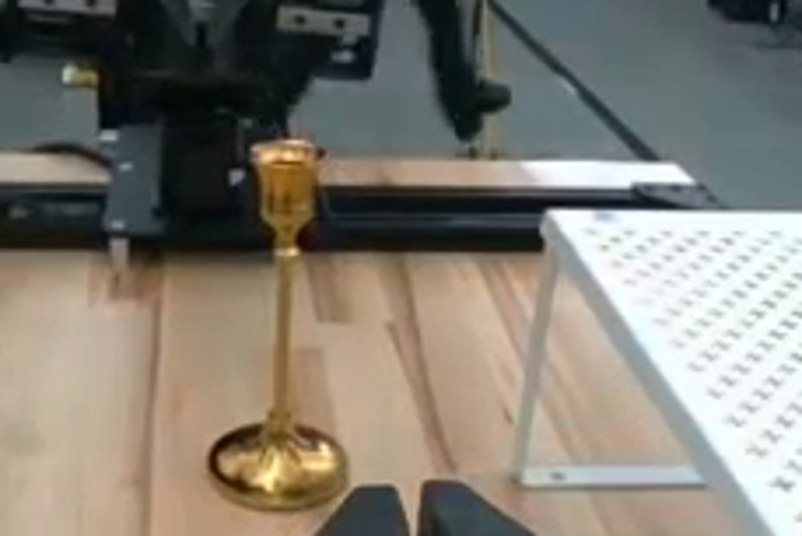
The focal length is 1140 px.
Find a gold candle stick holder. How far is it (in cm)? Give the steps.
Location: (271, 464)
Edge pixels: (276, 141), (276, 509)
Apparent size = 509 - 141 = 368 px
Actual size: about 16.6 cm
Distance from the camera = focal length * actual size / apparent size = 1140 * 16.6 / 368 = 51.4 cm
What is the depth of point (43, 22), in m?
0.553
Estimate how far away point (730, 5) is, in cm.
480.5
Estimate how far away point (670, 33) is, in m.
4.818
